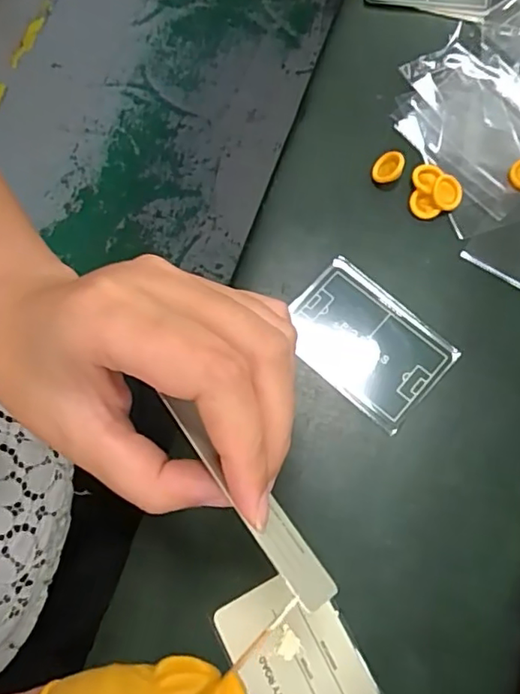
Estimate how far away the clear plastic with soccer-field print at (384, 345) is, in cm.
30.9
